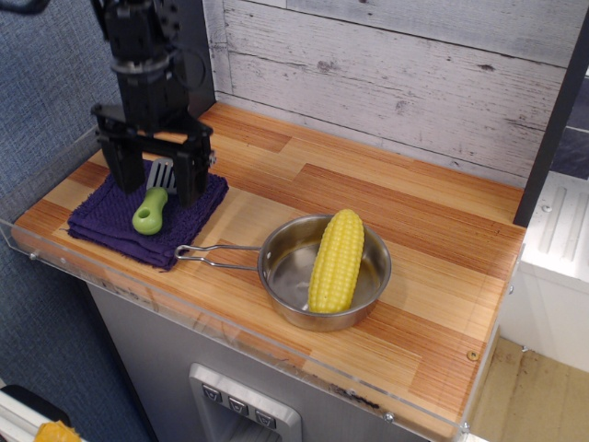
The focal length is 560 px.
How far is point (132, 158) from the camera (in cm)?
44.6
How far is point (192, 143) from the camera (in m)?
0.402
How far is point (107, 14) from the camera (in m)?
0.357
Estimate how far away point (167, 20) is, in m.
0.373
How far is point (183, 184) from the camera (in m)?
0.415
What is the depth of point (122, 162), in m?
0.435
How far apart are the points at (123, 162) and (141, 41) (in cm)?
10.6
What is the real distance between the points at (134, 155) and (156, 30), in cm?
11.1
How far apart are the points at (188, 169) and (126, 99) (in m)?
0.065
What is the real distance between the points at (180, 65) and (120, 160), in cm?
8.7
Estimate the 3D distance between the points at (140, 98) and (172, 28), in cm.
5.3
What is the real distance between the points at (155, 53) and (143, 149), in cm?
7.8
